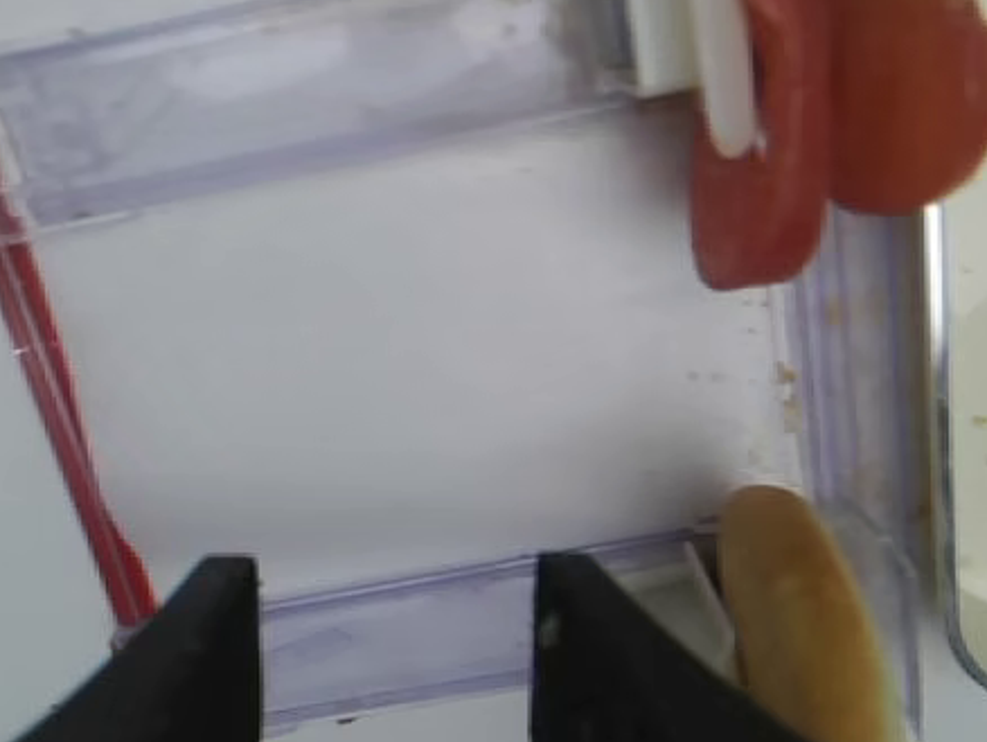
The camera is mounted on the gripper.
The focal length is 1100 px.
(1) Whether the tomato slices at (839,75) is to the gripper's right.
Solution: yes
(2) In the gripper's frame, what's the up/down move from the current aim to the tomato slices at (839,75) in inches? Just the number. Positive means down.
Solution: -2.0
